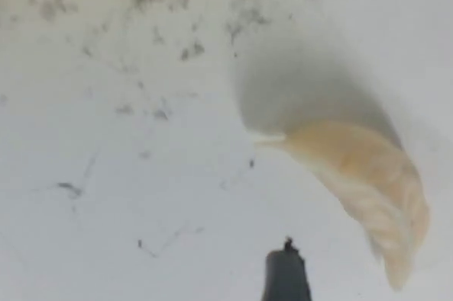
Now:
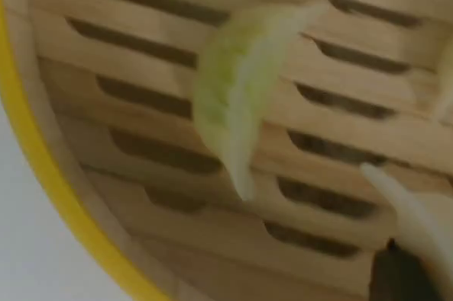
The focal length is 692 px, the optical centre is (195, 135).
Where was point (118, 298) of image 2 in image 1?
out of view
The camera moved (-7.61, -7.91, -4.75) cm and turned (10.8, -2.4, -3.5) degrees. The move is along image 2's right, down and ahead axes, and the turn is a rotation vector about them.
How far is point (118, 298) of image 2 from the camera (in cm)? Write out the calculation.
Same point in image 1: out of view, so can't triangulate
Estimated depth: about 24.1 cm
